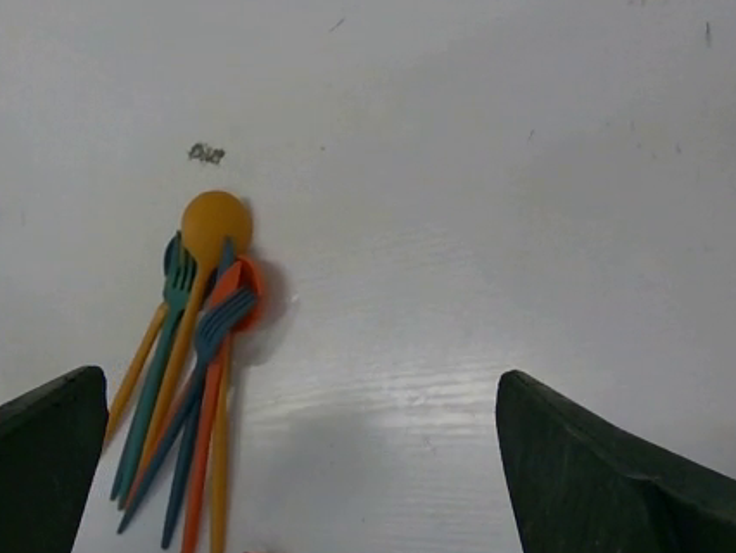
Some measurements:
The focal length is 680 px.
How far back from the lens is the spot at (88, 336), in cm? 44.7 cm.
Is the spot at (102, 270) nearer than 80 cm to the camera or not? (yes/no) Yes.
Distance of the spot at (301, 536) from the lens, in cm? 35.3 cm.
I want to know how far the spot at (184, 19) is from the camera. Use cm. 46.6 cm.
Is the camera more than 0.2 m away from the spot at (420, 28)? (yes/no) Yes.
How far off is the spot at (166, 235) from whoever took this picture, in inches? 17.1 in.
